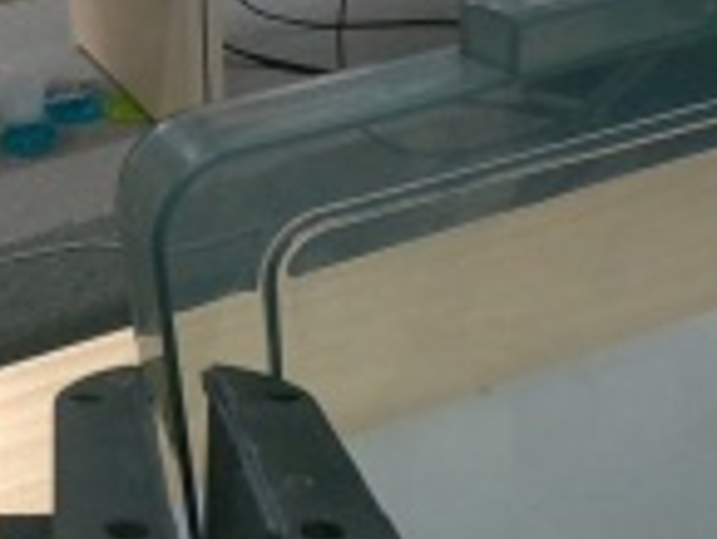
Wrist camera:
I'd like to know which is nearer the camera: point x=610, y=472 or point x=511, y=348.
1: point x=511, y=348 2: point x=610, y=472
1
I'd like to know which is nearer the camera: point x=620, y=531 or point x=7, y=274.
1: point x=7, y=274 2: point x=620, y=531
2
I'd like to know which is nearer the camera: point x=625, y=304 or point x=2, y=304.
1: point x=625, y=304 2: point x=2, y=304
1
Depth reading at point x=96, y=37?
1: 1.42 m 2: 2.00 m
2
